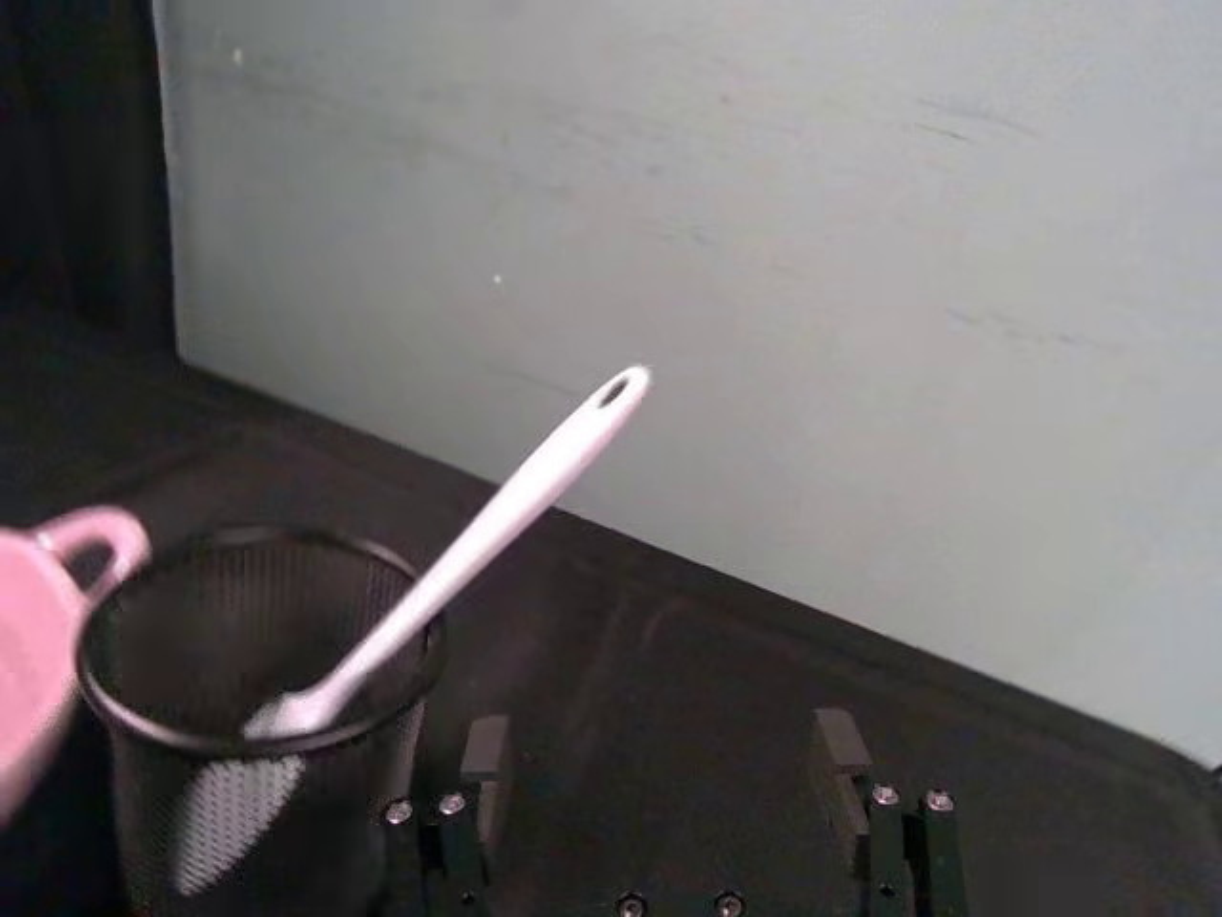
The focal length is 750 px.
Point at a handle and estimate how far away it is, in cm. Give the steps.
Position in the image: (575, 444)
Opposite edges: (333, 698), (645, 370)
Apparent size = √((645 − 333)² + (698 − 370)²) = 453 px
True size ≈ 12.5 cm
Depth = focal length × true size / apparent size = 750 × 12.5 / 453 = 20.7 cm
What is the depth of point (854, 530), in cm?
74.7
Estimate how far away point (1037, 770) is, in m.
0.362
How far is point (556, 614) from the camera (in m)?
0.387
